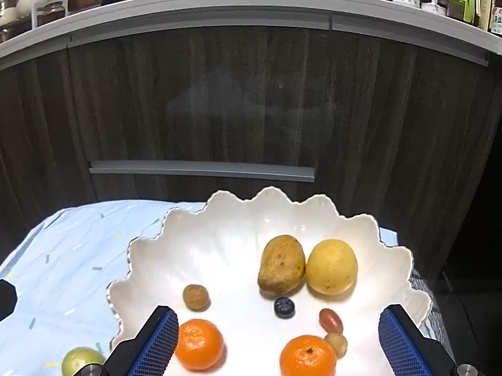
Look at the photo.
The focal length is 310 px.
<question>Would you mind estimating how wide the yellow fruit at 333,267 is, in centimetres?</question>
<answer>About 5.2cm across.</answer>
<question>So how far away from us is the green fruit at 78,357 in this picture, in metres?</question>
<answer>Looks like 0.202m.</answer>
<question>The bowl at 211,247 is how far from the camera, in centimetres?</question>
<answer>The camera is 34.8cm from the bowl at 211,247.</answer>
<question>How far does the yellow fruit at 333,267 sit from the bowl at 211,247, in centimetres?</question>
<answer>Estimated: 14.3cm.</answer>
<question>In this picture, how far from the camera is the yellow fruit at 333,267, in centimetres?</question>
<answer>Its depth is about 29.1cm.</answer>
